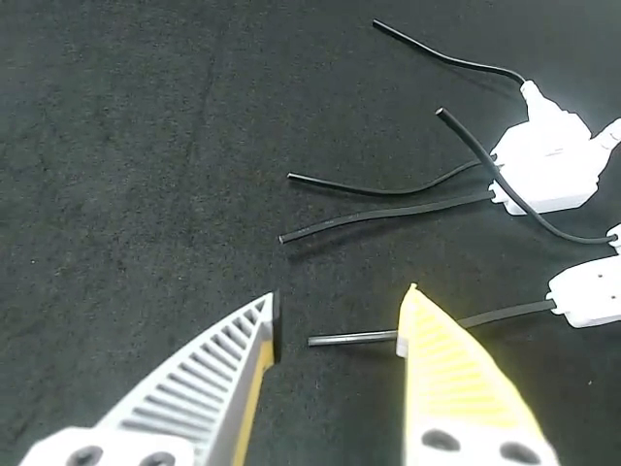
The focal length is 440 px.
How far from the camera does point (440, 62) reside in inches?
12.73

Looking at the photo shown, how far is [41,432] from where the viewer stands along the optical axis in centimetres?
19.2

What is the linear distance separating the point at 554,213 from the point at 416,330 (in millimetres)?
202

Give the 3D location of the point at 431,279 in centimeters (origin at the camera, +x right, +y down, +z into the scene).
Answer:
(7.1, 2.8, 24.0)

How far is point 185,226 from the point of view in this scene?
244 millimetres

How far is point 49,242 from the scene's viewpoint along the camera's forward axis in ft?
0.770

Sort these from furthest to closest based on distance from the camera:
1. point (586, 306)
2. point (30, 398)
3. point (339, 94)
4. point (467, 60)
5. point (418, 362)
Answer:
1. point (467, 60)
2. point (339, 94)
3. point (586, 306)
4. point (30, 398)
5. point (418, 362)

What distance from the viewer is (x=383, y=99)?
0.301 meters

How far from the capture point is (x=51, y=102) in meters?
0.280

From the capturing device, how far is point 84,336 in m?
0.213

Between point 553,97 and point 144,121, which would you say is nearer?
point 144,121

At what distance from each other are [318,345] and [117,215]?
5.14 inches

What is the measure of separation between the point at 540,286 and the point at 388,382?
103 millimetres

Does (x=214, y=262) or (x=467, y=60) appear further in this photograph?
(x=467, y=60)

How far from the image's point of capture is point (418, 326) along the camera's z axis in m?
0.112

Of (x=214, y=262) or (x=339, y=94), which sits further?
(x=339, y=94)

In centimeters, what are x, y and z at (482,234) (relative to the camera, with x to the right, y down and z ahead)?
(10.6, 0.4, 25.6)

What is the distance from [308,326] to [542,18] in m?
0.322

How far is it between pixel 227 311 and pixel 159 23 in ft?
0.738

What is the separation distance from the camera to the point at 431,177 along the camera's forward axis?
273mm

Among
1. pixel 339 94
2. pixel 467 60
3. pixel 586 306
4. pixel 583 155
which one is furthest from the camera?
pixel 467 60

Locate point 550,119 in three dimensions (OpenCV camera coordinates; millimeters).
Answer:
(150, -65, 266)

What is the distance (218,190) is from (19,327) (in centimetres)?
12.0
